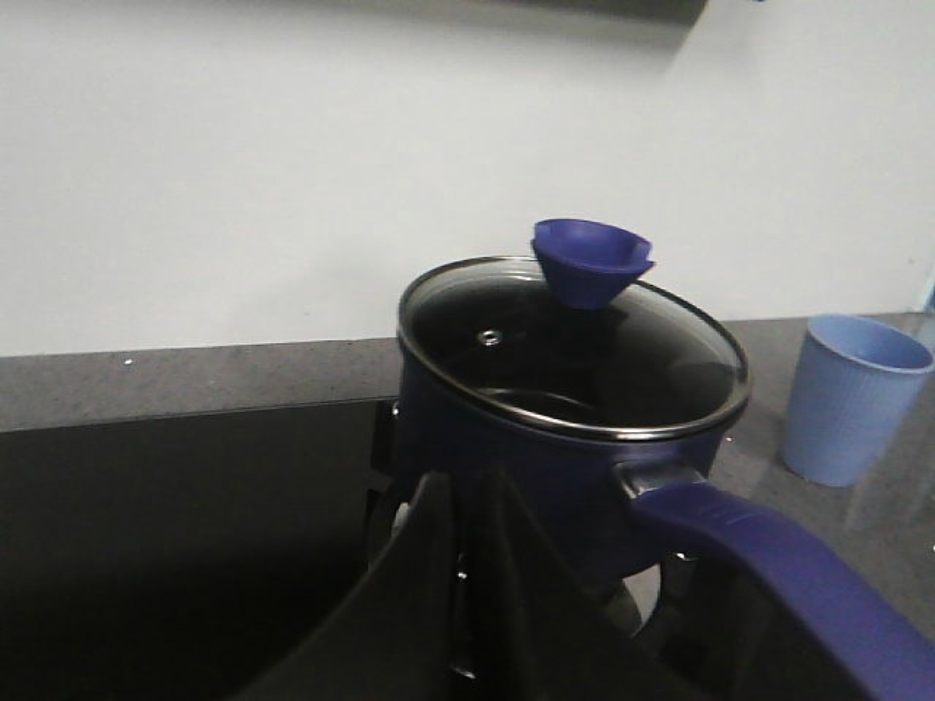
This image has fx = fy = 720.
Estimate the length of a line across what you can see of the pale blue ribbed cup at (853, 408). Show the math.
Physical span ≈ 11.9 cm
Edge pixels: (831, 485), (878, 322)
Span in pixels = √((878 - 831)² + (485 - 322)²) = 170 px
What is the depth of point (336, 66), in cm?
50.2
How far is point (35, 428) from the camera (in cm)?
45.8
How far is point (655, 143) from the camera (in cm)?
62.1
